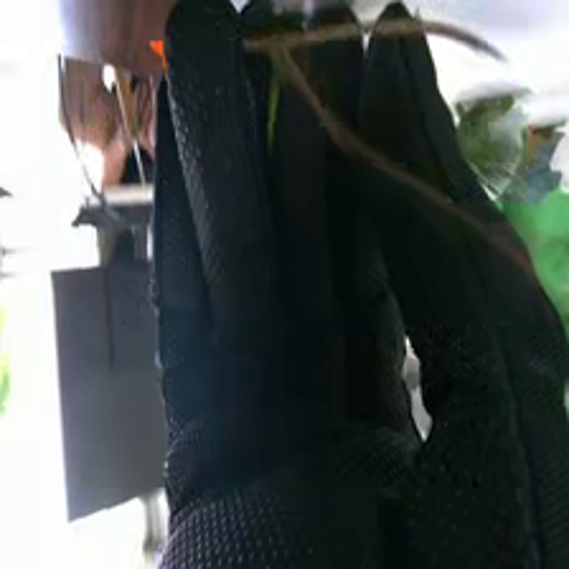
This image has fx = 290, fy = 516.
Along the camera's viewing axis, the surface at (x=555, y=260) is 41.3 in out.
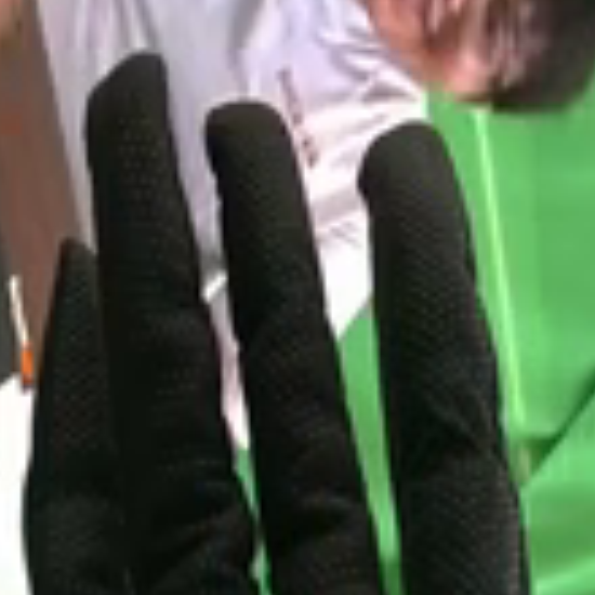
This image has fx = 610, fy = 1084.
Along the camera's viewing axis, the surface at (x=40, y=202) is 17.4 in out.
